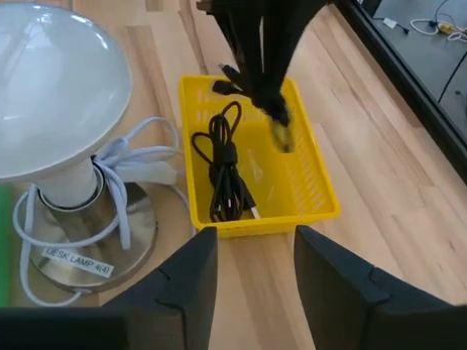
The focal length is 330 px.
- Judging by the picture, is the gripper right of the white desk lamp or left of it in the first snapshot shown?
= right
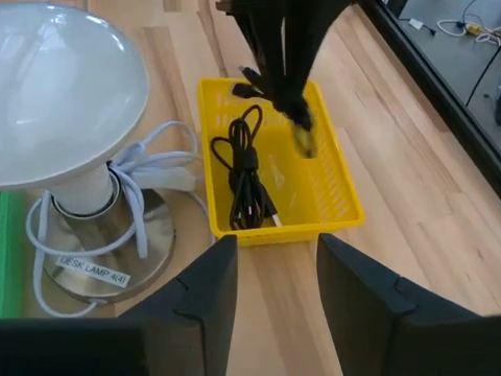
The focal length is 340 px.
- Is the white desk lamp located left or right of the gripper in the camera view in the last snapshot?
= left
